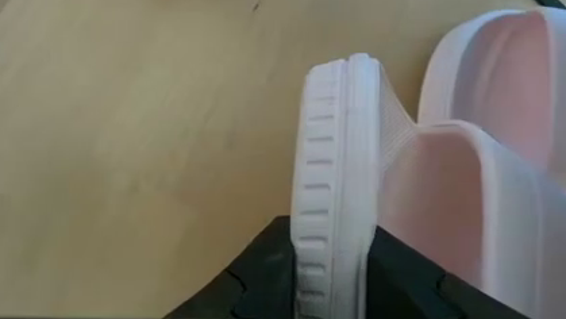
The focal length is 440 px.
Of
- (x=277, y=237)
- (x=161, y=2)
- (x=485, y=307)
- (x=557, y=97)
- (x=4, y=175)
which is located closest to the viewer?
(x=485, y=307)

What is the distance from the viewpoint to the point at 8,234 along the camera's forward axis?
0.463 ft

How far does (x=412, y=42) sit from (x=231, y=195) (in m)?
0.127

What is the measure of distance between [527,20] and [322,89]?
14.9cm

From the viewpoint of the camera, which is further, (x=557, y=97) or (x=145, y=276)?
(x=557, y=97)

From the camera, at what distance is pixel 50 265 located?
14.7 centimetres

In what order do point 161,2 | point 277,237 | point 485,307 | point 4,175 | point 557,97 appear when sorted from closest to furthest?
point 485,307 → point 277,237 → point 4,175 → point 161,2 → point 557,97

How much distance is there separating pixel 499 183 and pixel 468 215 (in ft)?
0.050

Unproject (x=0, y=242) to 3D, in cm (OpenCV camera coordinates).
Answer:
(-9.4, 2.7, 14.0)

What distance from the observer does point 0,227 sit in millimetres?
140

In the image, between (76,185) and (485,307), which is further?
(76,185)

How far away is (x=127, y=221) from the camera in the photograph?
0.160 metres

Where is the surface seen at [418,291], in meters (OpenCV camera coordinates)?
(0.021, 0.020, 0.067)

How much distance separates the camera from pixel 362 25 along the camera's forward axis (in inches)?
8.44

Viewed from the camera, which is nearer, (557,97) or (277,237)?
(277,237)

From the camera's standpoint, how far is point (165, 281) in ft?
0.544

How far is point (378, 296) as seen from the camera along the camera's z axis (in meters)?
0.075

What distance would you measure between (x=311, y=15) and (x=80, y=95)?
0.107 meters

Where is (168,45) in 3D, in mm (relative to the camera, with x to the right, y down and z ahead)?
(-45, -44, 168)

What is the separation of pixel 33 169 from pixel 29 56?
0.127 feet

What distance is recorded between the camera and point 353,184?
0.091 m

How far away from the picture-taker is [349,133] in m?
0.097

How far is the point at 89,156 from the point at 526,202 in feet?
0.484
